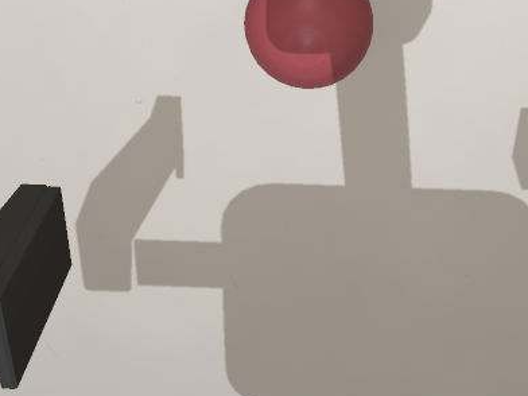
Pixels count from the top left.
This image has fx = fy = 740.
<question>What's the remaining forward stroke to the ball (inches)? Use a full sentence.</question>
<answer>Projected onto the approach axis, the distance from the fingertips to the ball comes to 3.5 inches.</answer>
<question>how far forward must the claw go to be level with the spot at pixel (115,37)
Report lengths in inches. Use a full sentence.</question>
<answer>Projected onto the approach axis, the distance from the fingertips to the spot at pixel (115,37) comes to 5.1 inches.</answer>
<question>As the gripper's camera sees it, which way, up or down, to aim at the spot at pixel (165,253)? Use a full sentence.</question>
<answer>Per the wrist feed, pointing the jaws at the spot at pixel (165,253) needs a move down.</answer>
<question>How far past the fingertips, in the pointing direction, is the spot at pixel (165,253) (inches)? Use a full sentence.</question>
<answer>To be level with the spot at pixel (165,253), the gripper must still advance 5.1 inches.</answer>
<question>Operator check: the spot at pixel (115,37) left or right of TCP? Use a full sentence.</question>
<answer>To center on the spot at pixel (115,37), the arm must translate left.</answer>
